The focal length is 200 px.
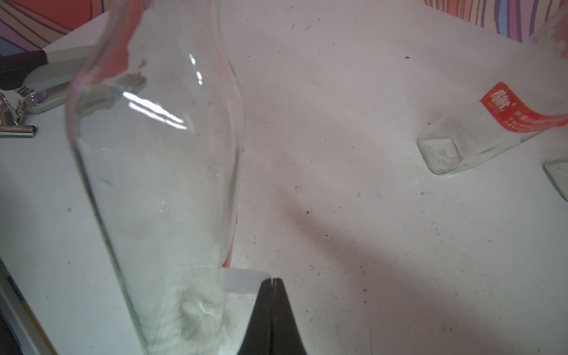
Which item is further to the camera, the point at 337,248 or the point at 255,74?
the point at 255,74

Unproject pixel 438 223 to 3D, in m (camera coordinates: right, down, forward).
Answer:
(0.188, 0.049, 0.226)

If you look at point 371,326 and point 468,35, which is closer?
point 371,326

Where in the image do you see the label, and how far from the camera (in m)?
(241, 281), 0.204 m

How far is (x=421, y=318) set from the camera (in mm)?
192

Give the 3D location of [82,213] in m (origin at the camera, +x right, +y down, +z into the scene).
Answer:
(-0.224, 0.039, 0.233)

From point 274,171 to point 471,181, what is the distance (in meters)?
0.24

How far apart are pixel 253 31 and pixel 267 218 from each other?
317 mm

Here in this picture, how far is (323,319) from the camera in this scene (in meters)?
0.19

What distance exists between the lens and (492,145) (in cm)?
18.9

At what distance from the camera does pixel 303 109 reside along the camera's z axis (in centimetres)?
28.9

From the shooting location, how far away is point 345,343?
185mm

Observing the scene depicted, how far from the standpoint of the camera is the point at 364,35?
354 mm

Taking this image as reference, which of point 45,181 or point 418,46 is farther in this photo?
point 418,46

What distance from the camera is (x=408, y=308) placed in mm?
195

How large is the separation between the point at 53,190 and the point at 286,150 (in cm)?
29.1

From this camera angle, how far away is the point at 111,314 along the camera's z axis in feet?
0.64

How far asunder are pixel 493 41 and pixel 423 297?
0.43 m
